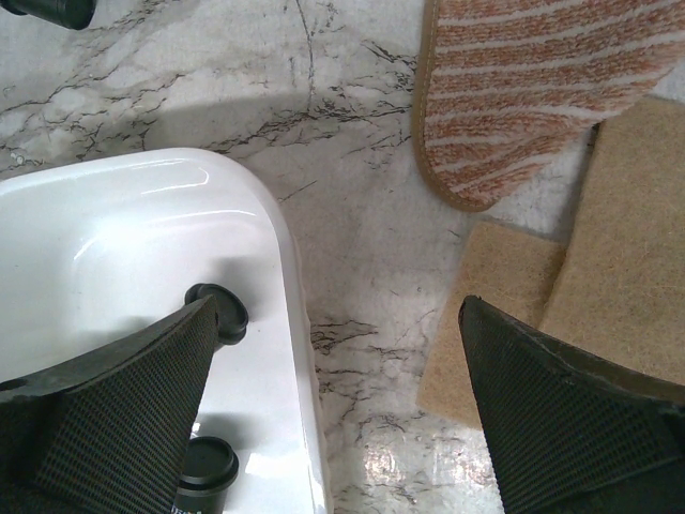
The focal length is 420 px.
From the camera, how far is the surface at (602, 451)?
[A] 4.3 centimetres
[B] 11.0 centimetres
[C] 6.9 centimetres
C
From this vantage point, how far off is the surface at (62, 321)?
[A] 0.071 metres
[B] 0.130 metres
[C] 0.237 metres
C
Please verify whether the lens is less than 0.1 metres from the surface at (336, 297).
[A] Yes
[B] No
B
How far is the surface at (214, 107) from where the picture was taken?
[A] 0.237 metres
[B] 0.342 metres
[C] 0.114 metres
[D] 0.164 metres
A
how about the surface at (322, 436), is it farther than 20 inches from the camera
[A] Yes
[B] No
B
